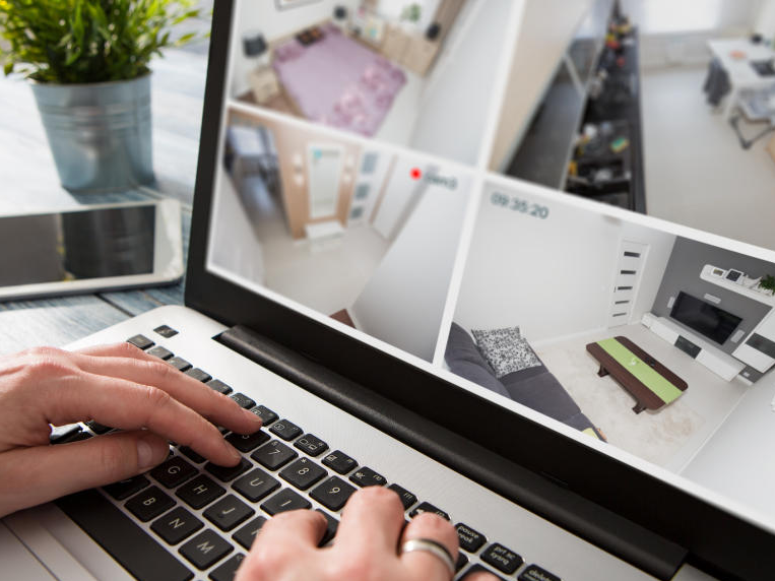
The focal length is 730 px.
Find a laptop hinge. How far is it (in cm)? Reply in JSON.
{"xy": [466, 459], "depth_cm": 38.2}
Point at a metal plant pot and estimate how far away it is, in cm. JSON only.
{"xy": [99, 132], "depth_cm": 65.1}
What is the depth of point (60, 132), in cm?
64.3
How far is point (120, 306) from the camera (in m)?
0.536
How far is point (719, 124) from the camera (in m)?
0.393
